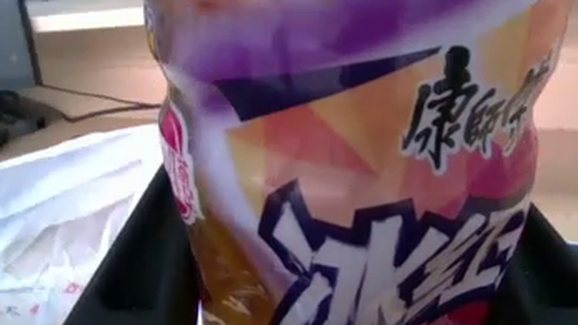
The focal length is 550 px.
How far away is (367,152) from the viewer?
0.064 metres

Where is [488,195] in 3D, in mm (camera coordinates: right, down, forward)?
(26, 4, 71)

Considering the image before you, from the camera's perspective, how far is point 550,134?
557 mm

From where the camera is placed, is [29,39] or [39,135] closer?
[29,39]

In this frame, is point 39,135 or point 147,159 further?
point 39,135

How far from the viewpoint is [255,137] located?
0.217 ft

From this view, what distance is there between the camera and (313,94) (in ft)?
0.201

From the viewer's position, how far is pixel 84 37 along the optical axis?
74.0 cm

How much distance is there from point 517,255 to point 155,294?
59 mm

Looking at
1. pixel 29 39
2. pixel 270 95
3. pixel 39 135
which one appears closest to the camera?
pixel 270 95

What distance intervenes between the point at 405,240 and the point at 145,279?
4.3cm

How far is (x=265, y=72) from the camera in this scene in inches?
2.43

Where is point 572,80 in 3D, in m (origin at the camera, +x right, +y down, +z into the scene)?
(0.279, -0.080, 0.536)

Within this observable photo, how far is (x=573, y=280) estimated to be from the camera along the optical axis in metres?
0.084

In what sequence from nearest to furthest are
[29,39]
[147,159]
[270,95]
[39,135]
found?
[270,95] → [147,159] → [29,39] → [39,135]

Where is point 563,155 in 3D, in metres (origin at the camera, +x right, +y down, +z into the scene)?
(0.261, -0.006, 0.518)

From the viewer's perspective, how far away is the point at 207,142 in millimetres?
70

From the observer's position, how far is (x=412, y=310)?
0.077 m

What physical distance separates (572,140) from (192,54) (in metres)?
0.559

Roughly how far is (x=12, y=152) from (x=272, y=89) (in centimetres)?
77.1

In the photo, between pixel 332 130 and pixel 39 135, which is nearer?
pixel 332 130

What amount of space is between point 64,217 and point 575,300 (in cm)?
50.7

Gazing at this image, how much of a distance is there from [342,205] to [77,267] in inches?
17.54
